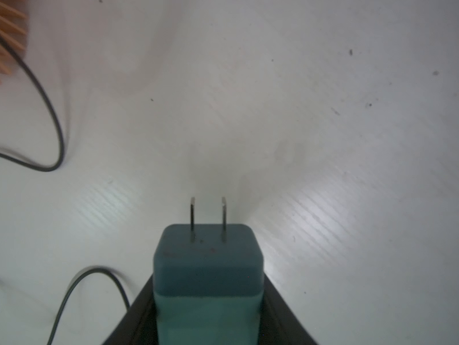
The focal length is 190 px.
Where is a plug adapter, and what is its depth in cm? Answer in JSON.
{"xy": [208, 268], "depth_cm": 6.6}
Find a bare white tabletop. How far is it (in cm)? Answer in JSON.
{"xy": [321, 119], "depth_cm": 11.5}
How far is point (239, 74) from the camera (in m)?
0.119
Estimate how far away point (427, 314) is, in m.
0.119
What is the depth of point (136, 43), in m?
0.127
